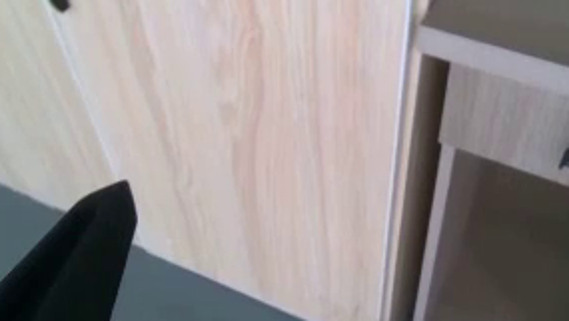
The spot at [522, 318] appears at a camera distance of 0.943 meters.
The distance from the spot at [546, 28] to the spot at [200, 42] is 0.328 meters.
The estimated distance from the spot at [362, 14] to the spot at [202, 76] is 0.216 meters.
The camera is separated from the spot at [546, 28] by 0.536 meters.
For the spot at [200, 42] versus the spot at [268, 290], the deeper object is the spot at [268, 290].
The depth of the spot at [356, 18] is 0.571 meters.
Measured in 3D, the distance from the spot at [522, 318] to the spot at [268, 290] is 0.379 meters.
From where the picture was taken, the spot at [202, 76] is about 0.717 meters away.
